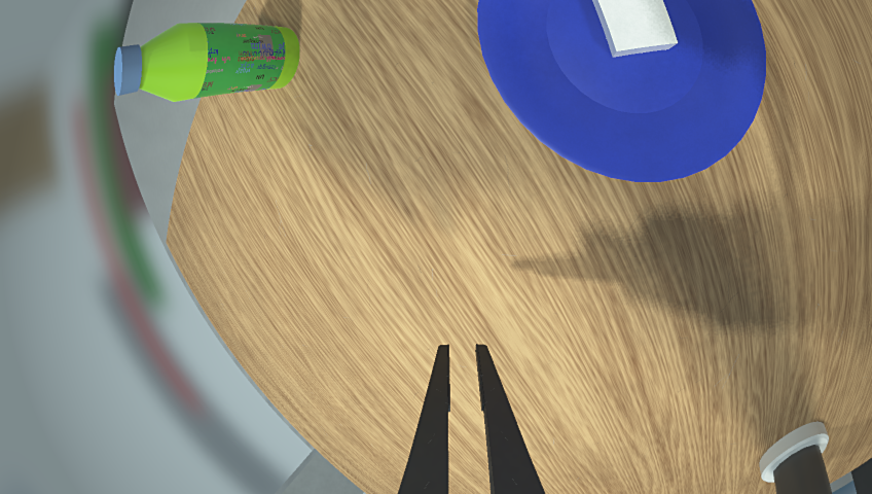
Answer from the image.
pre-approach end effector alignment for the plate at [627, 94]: right 8.3 cm / up 12.0 cm
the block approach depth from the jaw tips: 2.5 cm
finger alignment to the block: right 7.6 cm / up 15.3 cm
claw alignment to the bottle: left 15.2 cm / up 14.8 cm
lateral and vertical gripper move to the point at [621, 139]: right 7.8 cm / up 9.6 cm
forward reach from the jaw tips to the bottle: 5.9 cm
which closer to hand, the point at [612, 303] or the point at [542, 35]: the point at [612, 303]
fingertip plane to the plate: 4.0 cm
